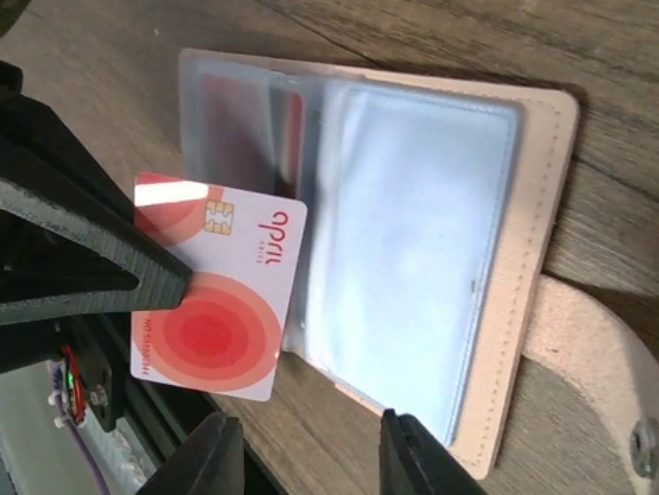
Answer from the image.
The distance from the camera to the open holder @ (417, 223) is 14.9 cm.
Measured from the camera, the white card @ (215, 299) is 18.4 cm away.
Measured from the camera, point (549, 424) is 13.8 cm away.
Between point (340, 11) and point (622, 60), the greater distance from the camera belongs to point (340, 11).
